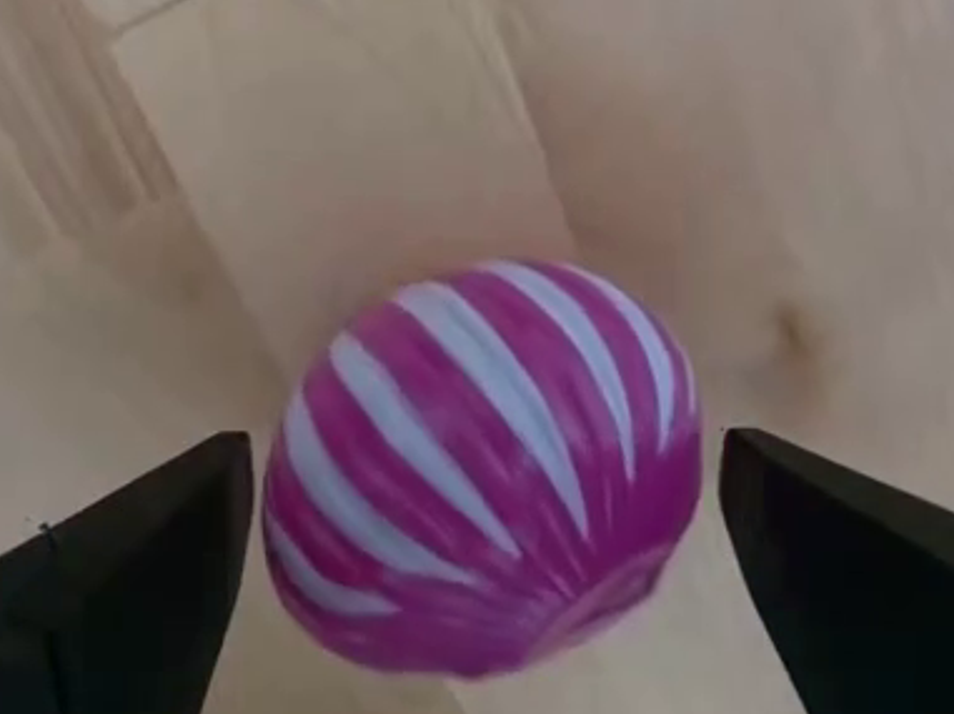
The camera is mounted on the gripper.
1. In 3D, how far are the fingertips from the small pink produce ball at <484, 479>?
0.025m.
